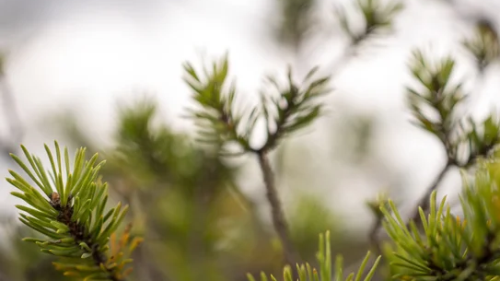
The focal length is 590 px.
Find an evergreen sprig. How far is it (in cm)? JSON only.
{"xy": [273, 107], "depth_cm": 40.8}
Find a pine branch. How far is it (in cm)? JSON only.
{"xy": [277, 209], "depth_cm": 41.6}
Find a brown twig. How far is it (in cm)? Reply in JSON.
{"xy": [96, 252], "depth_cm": 34.5}
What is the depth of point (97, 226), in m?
0.333
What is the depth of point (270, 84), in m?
0.412
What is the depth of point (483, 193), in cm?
28.1
